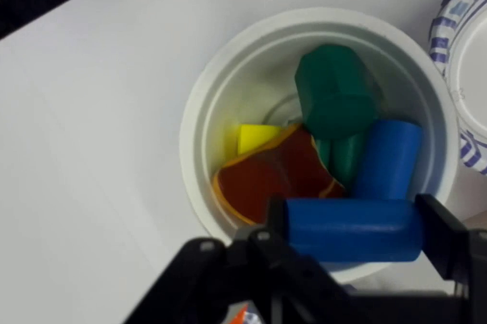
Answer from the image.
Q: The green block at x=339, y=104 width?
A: 4.6 cm
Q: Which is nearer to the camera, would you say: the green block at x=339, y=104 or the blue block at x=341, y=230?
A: the blue block
